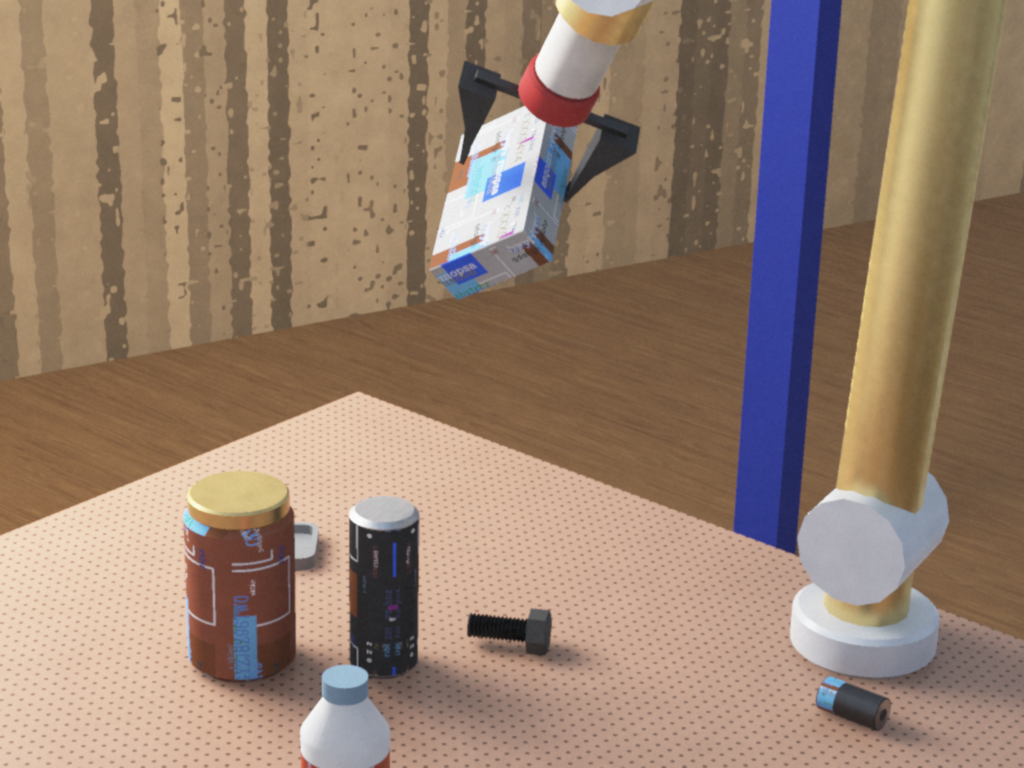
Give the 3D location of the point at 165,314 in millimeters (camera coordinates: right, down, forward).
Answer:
(-693, -139, 4418)

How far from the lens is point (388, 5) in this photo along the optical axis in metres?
4.442

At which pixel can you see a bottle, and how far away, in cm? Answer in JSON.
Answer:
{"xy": [345, 725], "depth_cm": 142.8}

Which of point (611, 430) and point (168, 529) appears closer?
point (168, 529)

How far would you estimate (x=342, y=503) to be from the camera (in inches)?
77.92

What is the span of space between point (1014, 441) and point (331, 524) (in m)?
2.457

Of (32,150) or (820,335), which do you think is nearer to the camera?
(32,150)

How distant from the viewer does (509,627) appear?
173.4cm

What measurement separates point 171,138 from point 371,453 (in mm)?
2338

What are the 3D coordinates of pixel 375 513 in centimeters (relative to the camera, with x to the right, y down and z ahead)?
(-10.2, 9.7, 165.8)

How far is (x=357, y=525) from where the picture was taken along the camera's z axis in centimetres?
165.0

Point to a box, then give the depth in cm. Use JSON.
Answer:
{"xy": [503, 203], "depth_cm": 176.2}

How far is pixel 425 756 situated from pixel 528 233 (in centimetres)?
41.4

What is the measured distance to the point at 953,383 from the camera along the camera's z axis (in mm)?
4394

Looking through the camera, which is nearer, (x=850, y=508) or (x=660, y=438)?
(x=850, y=508)

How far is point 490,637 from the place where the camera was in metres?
1.741

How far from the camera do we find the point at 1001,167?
551.1 cm

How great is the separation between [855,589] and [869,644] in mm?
45

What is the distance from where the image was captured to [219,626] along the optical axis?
1662mm
